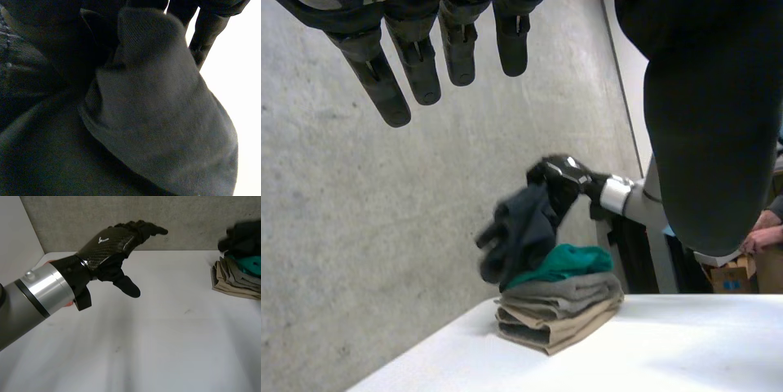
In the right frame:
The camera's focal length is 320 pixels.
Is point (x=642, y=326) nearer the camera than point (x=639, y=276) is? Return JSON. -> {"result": true}
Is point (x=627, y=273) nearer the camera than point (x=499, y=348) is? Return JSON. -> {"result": false}
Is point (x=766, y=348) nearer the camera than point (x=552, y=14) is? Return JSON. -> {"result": true}
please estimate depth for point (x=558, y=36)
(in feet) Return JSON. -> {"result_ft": 5.8}
